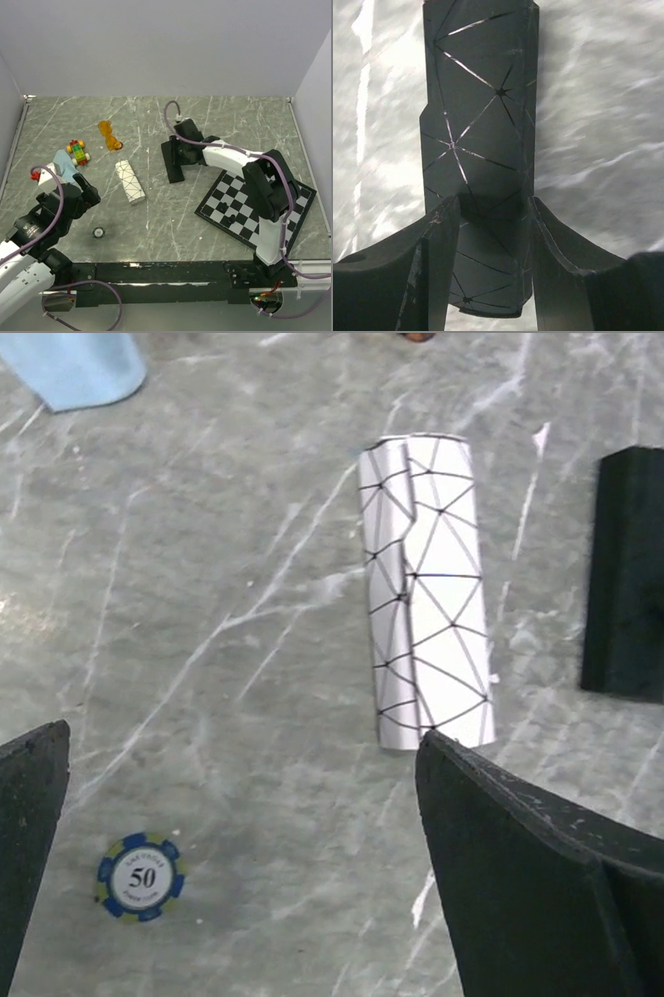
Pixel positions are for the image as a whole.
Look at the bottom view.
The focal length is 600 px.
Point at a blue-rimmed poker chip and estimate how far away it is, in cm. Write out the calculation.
Location: (141, 877)
Edge pixels: (140, 832), (140, 921)
Apparent size = 921 − 832 = 89 px
Actual size ≈ 4.0 cm
Distance = focal length × actual size / apparent size = 600 × 4.0 / 89 = 27.0 cm
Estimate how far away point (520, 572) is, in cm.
37.3
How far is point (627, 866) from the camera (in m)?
0.069
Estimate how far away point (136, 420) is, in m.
0.282
